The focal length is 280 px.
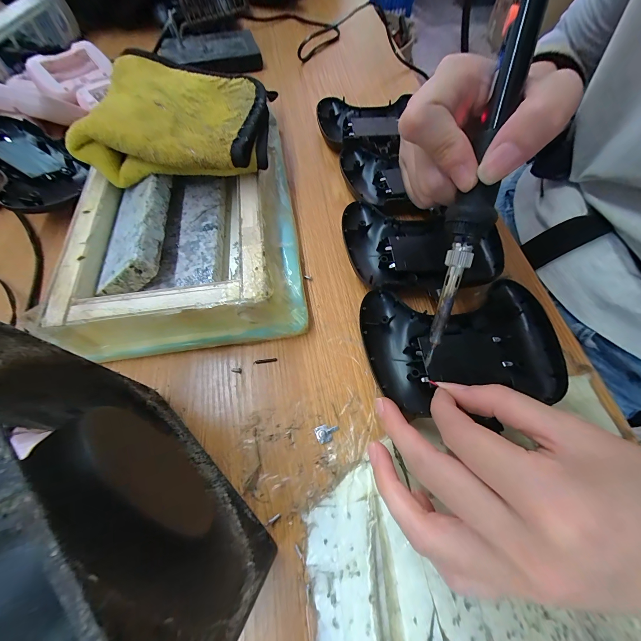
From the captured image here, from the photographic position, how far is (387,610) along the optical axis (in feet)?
0.444

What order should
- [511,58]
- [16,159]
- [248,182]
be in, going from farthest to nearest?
1. [16,159]
2. [248,182]
3. [511,58]

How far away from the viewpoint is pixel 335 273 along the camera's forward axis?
0.230 meters

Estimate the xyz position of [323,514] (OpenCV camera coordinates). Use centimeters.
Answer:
(0.1, 10.6, 15.3)

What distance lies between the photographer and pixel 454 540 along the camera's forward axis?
0.110 m

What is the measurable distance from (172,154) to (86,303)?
11.6 cm

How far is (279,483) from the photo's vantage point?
16.2 cm

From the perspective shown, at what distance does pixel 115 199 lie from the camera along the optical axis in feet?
0.723

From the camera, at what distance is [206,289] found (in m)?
0.175

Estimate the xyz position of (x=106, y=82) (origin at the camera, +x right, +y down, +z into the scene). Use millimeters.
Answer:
(-255, -284, 333)

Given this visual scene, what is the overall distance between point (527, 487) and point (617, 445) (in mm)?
51

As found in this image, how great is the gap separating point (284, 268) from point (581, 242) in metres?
0.265

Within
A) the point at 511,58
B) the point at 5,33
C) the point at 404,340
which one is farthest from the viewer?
the point at 5,33

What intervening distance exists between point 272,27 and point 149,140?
18.34 inches

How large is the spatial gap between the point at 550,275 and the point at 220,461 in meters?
0.328

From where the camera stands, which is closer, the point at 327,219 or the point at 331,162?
the point at 327,219

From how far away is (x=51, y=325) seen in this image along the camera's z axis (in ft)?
0.537

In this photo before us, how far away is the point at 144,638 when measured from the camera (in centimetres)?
5.5

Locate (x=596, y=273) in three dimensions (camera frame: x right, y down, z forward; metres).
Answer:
(0.246, -0.042, 0.249)

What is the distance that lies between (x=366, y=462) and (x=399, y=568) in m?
0.050

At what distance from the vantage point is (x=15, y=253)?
0.238m

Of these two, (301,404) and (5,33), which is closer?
(301,404)

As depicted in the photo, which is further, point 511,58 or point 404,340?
point 404,340
